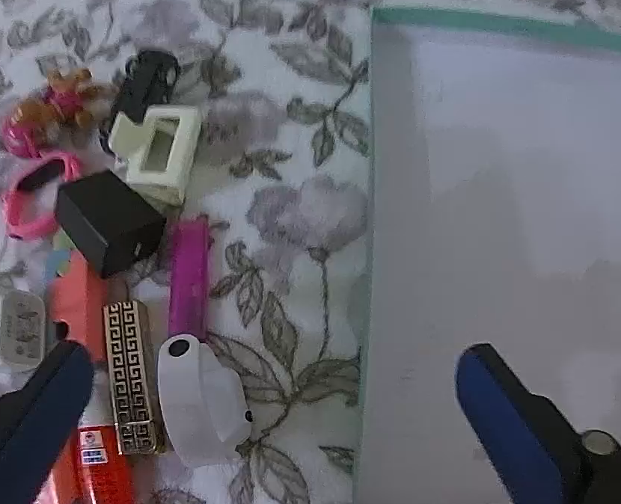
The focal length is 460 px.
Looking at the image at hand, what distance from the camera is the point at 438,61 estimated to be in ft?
0.92

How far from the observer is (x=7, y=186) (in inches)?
10.86

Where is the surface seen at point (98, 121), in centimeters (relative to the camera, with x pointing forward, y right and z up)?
(28.9, -14.8, 9.0)

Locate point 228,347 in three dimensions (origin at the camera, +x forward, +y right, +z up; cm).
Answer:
(23.0, -4.1, -4.9)

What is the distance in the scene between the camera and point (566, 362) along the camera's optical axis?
0.21m

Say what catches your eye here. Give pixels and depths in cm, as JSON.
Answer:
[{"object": "purple stick", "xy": [188, 277], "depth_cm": 23.6}, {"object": "patterned bar", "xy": [132, 378], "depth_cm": 21.1}, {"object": "bare teal-rimmed tray", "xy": [510, 26], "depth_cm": 26.4}, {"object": "cream box", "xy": [162, 153], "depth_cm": 24.9}, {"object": "black adapter", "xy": [110, 220], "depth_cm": 21.6}, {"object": "white round case", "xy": [203, 396], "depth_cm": 17.8}]

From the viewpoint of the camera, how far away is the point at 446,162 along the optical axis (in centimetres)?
25.5

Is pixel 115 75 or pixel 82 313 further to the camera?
pixel 115 75

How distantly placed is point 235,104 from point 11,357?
204 mm

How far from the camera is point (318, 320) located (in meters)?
0.23

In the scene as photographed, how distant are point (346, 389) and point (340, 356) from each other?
0.02 m

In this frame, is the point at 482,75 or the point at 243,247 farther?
the point at 482,75

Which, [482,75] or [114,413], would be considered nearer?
[114,413]

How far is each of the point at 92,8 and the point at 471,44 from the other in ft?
1.06

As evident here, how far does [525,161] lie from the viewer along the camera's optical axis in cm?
25.1

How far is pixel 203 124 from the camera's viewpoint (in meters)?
0.28

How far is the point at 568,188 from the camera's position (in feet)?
0.80

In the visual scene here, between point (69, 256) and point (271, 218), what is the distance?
4.61 inches
